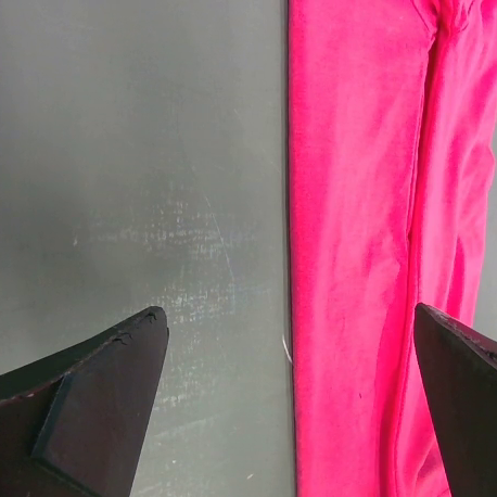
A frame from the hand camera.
Q: left or right of the gripper, the red cloth at (396, 78)?
A: Right
Q: How far must the end effector move forward until its tips are level with the red cloth at (396, 78)?
A: 165 millimeters
